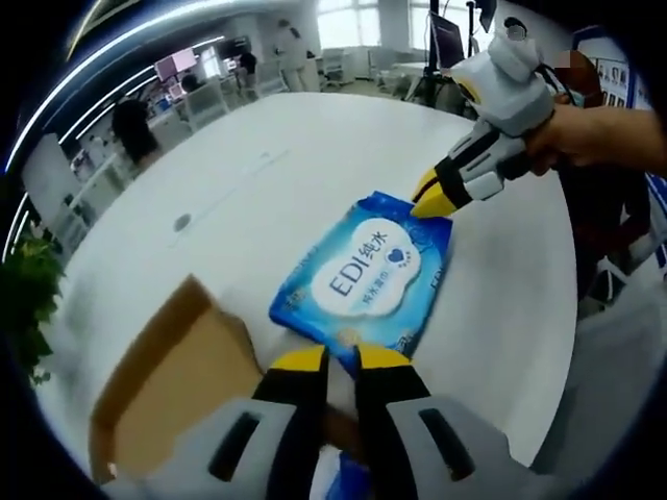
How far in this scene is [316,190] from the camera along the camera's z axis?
0.315 m

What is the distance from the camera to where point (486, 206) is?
10.61 inches

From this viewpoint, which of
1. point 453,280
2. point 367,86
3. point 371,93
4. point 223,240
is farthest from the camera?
point 367,86

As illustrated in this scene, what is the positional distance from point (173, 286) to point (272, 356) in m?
0.180

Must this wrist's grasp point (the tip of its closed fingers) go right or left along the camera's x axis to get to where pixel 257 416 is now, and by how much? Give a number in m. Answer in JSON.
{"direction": "left", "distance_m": 0.021}

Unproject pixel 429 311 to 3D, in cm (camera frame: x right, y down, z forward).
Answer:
(8.4, 6.1, 19.3)

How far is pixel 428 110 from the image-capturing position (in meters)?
0.519

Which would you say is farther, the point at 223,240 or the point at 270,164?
the point at 270,164

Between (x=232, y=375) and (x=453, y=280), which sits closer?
(x=232, y=375)

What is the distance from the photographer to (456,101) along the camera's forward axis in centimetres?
140.9

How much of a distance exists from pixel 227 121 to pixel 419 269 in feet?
2.797

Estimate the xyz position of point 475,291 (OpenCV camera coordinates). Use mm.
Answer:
(141, 45, 198)

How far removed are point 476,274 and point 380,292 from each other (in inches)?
4.87

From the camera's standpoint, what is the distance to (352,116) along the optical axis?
0.500 meters

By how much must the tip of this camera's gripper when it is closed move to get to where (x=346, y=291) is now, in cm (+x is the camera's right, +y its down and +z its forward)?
(0.6, -1.6, 5.0)

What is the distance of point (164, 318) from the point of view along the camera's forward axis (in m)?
0.166

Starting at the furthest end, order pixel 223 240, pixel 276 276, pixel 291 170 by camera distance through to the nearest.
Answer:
pixel 291 170
pixel 223 240
pixel 276 276

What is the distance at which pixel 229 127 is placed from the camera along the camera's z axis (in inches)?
23.30

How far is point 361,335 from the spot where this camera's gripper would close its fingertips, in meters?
0.037

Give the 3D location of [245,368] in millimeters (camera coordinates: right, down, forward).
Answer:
(-87, 108, 164)

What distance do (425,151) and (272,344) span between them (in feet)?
1.298

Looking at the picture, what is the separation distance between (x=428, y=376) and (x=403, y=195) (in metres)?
0.230

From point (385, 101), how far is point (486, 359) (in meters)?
0.716

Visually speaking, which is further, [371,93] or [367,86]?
[367,86]

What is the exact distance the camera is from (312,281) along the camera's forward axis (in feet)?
0.601

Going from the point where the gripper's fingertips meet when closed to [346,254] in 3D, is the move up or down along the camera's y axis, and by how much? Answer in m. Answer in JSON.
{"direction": "up", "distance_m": 0.045}

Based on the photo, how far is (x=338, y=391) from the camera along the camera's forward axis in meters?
0.158
